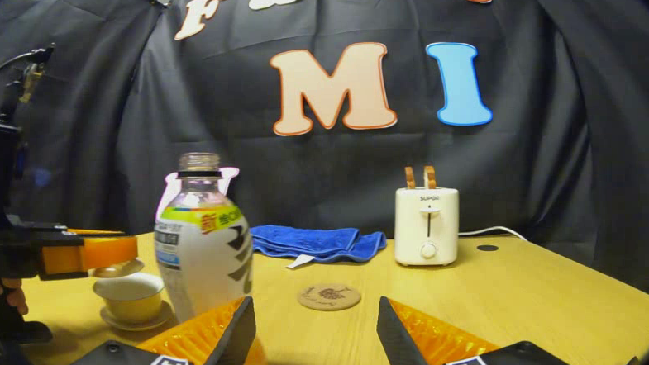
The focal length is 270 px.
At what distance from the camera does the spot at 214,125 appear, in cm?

91 centimeters

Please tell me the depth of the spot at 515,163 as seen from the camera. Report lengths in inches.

26 inches

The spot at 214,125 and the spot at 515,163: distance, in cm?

105 centimeters

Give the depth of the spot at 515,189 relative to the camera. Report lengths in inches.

27 inches

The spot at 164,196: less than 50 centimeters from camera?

No

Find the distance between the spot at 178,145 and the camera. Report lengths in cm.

95 centimeters

